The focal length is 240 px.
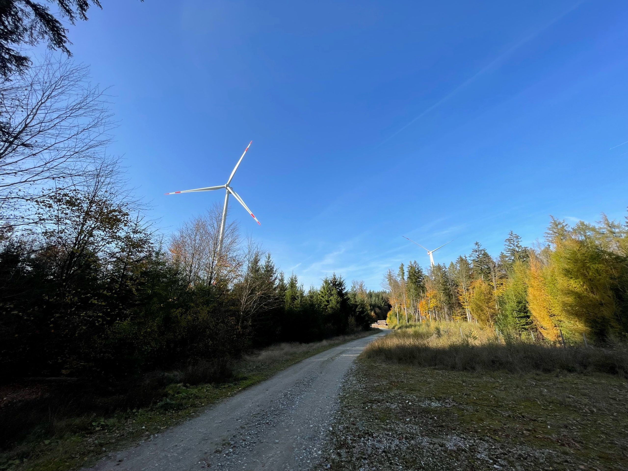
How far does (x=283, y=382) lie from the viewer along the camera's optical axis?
10.9 metres

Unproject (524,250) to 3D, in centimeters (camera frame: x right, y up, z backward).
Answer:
(4095, -288, -4703)

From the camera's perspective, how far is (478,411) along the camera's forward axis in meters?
6.56

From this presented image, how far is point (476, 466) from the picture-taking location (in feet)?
13.1

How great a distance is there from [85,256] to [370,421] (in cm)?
1137

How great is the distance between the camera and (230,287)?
21.3 metres

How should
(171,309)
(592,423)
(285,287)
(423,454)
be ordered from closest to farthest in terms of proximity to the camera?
(423,454), (592,423), (171,309), (285,287)

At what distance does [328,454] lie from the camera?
4613 mm

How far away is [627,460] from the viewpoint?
402 cm

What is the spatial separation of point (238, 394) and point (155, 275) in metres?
7.44

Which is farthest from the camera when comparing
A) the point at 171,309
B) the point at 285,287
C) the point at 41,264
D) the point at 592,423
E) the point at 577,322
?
the point at 285,287

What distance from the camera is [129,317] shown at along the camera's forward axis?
10016mm

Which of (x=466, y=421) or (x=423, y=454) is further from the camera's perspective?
(x=466, y=421)

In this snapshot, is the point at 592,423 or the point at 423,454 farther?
the point at 592,423

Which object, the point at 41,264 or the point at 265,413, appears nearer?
the point at 265,413

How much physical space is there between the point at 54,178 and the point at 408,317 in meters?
76.3

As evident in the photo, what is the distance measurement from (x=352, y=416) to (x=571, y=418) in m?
5.21

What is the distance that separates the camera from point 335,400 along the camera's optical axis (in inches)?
320

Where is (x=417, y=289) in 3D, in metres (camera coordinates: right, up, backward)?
(28.14, -14.55, -65.75)

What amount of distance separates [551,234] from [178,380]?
145ft

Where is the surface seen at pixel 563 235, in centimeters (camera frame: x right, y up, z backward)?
(2855, -1, -2775)

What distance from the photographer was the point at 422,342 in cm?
1845

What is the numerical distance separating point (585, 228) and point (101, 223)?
34.4 m
